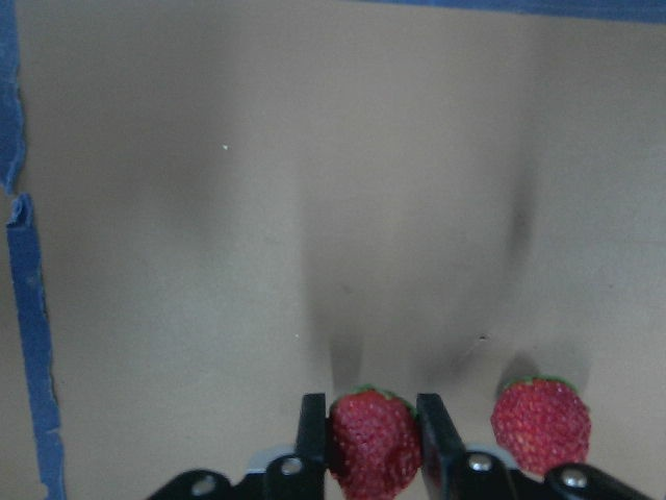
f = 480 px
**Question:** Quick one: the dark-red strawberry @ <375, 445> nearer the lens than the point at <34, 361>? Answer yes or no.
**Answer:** yes

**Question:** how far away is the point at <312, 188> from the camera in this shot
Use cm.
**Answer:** 15.1 cm

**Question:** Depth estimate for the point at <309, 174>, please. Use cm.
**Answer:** 15.0 cm

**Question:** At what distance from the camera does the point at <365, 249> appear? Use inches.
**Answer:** 6.2 in

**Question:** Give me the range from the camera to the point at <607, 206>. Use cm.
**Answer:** 15.8 cm

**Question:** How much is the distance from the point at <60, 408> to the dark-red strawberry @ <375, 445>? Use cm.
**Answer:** 11.1 cm

